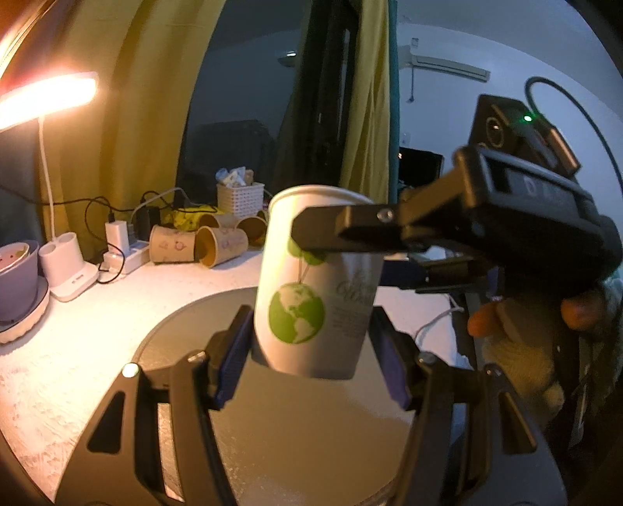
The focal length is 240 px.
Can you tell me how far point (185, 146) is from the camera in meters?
0.49

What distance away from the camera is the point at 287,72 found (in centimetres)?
98.5

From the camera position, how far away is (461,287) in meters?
0.13

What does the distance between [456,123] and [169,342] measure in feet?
8.13

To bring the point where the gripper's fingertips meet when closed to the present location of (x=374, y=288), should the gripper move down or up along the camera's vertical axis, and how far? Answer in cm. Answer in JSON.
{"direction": "up", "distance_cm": 1.8}

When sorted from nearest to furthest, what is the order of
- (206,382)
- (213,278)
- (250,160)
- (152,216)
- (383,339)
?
(206,382)
(383,339)
(213,278)
(152,216)
(250,160)

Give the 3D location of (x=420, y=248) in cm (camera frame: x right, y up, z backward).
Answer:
(3.8, 0.1, -7.5)

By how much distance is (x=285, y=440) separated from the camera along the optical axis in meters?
0.14

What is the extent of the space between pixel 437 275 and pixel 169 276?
0.38 metres

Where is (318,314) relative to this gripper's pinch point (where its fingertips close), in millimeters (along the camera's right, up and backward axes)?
(4, 10, 40)

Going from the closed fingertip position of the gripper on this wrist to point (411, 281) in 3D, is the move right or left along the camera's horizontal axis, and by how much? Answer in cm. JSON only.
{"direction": "right", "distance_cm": 6.9}

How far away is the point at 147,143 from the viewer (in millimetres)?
354

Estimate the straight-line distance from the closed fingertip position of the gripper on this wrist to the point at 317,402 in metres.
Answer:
0.11

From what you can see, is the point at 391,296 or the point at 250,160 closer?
the point at 391,296

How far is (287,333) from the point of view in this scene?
0.297 ft

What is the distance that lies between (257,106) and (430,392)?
43.13 inches

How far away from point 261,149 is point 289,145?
0.826 feet

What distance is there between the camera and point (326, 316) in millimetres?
91

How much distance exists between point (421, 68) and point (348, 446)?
2.66 metres

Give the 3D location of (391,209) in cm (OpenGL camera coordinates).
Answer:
(2.8, 1.4, -7.7)

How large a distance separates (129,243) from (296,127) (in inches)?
41.67

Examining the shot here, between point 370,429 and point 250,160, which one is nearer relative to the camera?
point 370,429

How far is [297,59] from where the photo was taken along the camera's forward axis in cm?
100.6

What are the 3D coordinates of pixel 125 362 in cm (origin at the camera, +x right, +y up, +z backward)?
(-19.3, -11.5, -17.3)

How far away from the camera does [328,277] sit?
0.09 m

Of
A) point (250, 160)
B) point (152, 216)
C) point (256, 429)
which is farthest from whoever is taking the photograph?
point (250, 160)
